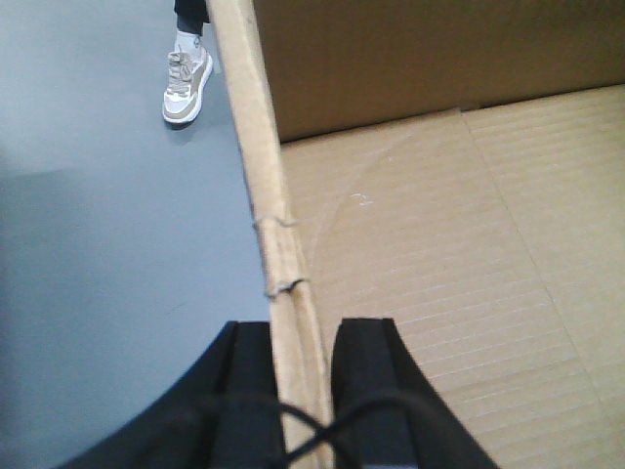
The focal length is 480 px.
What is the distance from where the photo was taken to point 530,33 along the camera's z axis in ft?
0.96

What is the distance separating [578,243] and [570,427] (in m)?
0.11

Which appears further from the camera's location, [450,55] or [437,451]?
[450,55]

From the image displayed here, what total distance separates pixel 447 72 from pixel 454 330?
16.0cm

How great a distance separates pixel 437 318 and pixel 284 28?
0.18 m

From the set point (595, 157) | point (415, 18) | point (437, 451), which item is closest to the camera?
point (437, 451)

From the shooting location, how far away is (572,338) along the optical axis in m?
0.28

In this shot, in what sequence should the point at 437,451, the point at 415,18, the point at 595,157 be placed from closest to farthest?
the point at 437,451, the point at 415,18, the point at 595,157

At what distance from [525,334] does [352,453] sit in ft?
0.80

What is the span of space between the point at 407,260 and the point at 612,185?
152 mm

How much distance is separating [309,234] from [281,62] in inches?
4.21

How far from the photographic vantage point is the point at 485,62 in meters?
0.31

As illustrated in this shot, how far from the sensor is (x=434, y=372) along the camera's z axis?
273 mm

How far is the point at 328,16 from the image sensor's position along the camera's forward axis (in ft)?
0.82

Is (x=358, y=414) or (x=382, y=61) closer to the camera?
(x=358, y=414)

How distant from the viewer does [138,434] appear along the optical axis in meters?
0.07

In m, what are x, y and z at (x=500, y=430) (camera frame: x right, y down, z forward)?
(0.107, 0.116, 0.260)

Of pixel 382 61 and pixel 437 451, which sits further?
pixel 382 61

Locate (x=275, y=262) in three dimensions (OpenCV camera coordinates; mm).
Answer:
(-5, 11, 107)

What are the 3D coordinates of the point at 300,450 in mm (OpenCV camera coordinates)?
(0, 40, 81)

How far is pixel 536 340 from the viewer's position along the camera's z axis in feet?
0.92

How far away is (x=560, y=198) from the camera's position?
12.65 inches

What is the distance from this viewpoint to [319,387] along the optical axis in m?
0.09
